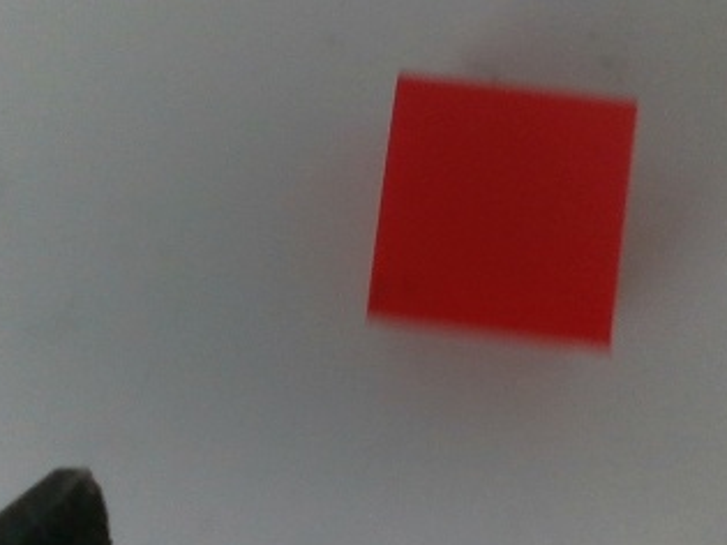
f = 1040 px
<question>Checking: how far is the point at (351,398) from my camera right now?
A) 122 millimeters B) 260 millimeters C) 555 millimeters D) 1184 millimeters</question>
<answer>B)</answer>
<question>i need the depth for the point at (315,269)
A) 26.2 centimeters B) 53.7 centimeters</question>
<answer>A)</answer>
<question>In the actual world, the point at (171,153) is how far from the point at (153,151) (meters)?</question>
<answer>0.005 meters</answer>
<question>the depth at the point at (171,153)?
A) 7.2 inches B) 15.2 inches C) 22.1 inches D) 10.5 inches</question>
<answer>D)</answer>
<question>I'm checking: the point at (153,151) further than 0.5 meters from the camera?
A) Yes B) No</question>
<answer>B)</answer>
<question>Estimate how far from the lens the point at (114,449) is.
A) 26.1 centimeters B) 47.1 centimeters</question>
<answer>A)</answer>
